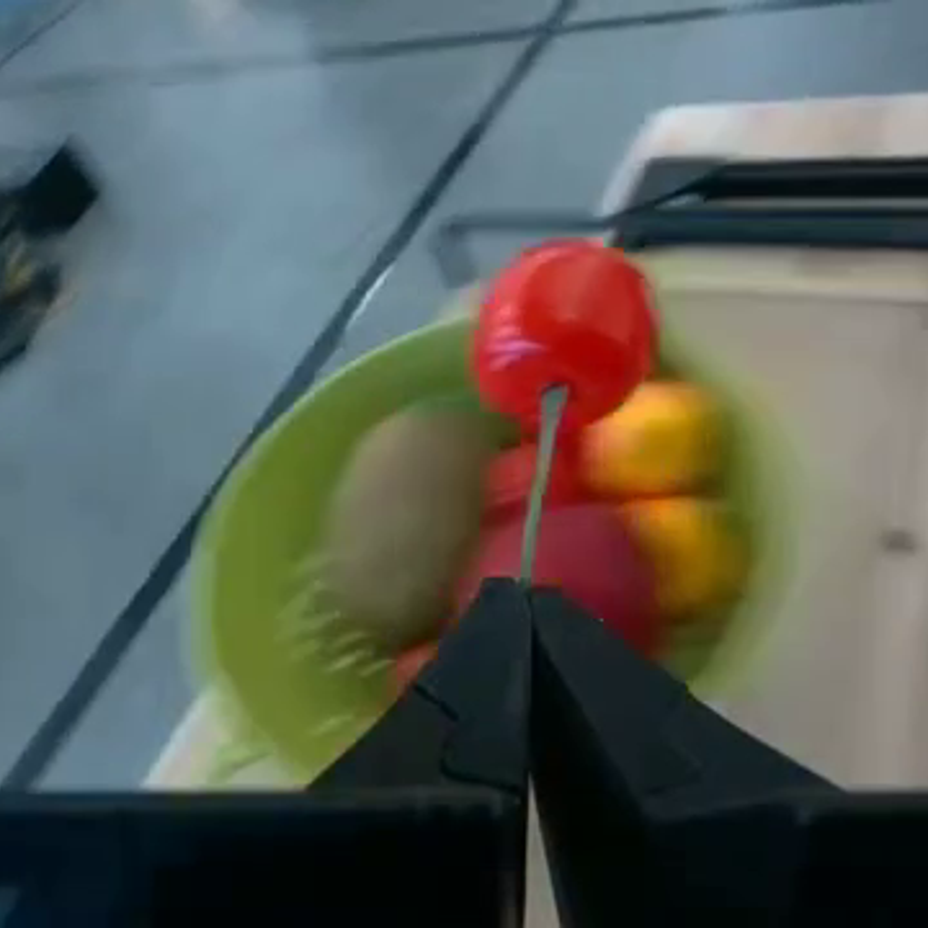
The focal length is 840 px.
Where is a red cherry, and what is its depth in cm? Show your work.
Pixel: (568, 318)
Edges: (564, 241), (564, 426)
Apparent size = 426 − 241 = 185 px
Actual size ≈ 2.6 cm
Distance = focal length × actual size / apparent size = 840 × 2.6 / 185 = 11.8 cm
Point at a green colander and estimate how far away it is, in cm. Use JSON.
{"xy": [297, 674], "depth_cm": 26.1}
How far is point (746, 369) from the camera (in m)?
0.50
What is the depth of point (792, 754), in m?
0.35
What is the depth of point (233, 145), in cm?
311.3
